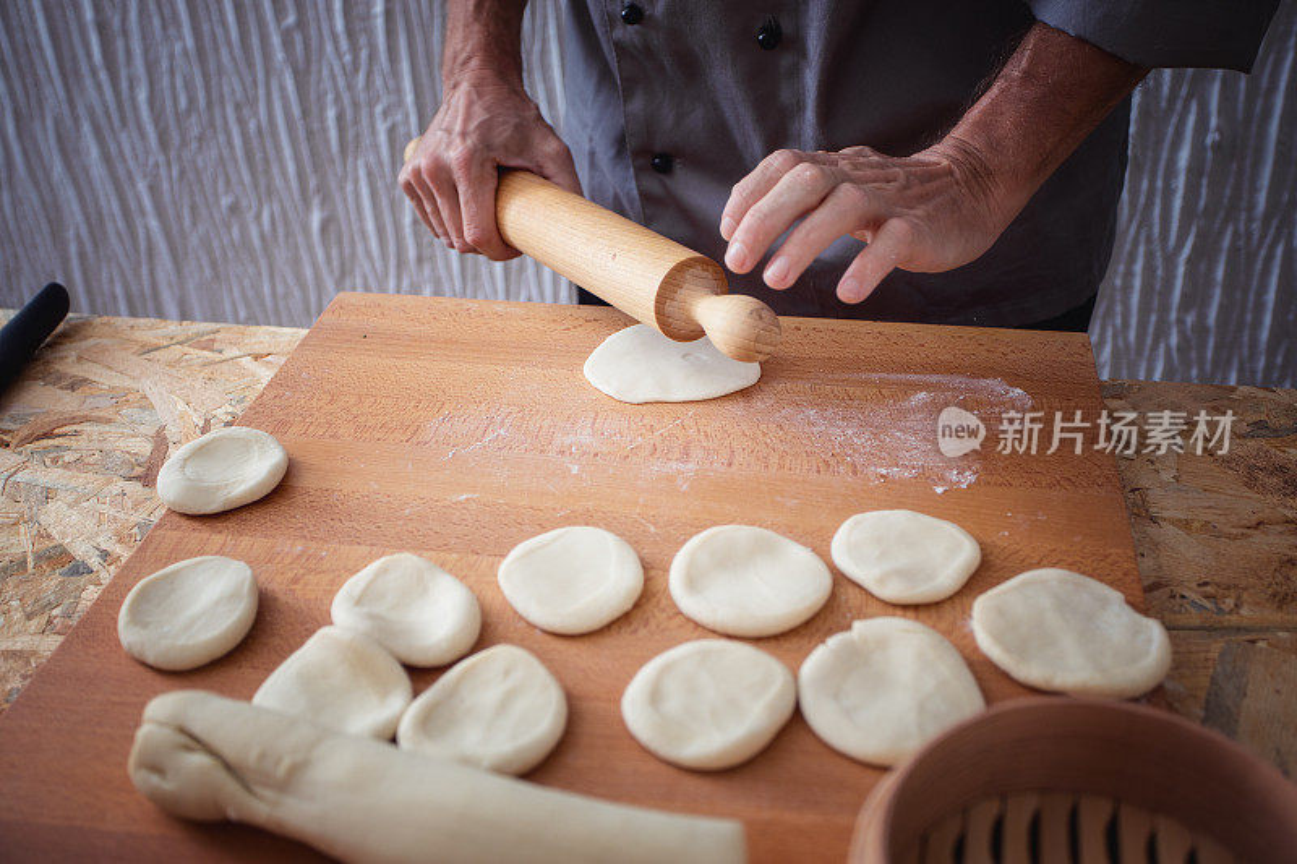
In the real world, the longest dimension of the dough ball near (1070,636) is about 107 mm.
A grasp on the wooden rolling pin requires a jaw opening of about 54 mm.
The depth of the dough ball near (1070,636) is 619 mm.
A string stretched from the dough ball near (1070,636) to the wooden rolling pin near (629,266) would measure 353 mm.
